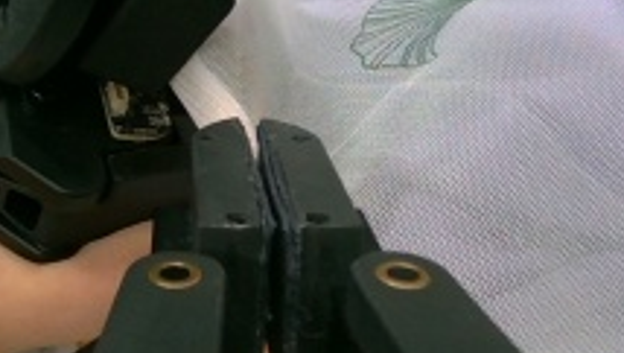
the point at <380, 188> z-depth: 216 mm
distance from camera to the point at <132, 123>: 133 mm
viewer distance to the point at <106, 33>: 112 mm
